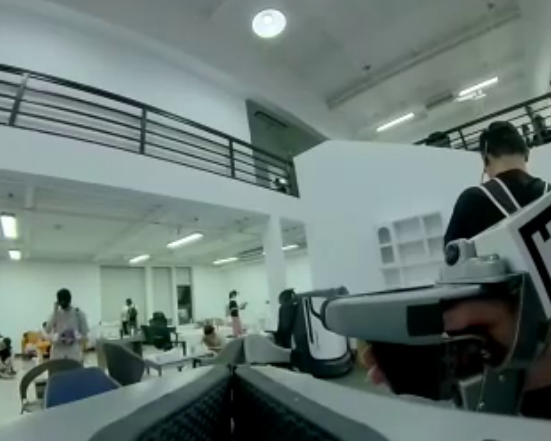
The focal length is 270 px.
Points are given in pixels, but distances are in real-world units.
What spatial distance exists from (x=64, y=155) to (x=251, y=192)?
3033mm

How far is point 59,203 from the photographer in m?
3.313

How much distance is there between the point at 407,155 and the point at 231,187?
3.111m

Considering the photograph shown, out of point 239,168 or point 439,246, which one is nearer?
point 439,246

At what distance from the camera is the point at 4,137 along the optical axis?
1931 mm

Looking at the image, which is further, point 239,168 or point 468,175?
point 239,168

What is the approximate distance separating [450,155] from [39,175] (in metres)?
5.749

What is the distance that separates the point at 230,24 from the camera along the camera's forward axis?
5.389 meters

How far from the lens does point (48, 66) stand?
8.560ft

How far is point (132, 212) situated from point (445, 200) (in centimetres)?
514.6

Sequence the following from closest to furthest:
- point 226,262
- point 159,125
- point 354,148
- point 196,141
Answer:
point 159,125
point 196,141
point 354,148
point 226,262

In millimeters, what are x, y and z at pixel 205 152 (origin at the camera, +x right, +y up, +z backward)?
(-1230, 1240, -4613)

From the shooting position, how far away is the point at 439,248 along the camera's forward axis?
387.9cm

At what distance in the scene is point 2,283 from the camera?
5099 millimetres

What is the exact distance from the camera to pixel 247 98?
605.6 centimetres

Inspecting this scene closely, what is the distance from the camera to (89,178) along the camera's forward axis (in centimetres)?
263.5

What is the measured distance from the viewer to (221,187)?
4229 mm

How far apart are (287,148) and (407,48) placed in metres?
4.800

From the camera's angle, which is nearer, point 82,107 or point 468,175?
point 82,107

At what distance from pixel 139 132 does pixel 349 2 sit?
5.691 metres

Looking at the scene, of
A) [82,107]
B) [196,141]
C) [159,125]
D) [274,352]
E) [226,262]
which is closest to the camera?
[274,352]

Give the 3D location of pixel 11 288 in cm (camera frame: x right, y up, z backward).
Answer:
(-738.5, -190.3, -526.8)

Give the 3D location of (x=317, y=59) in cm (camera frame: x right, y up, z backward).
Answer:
(126.2, 448.4, -700.4)
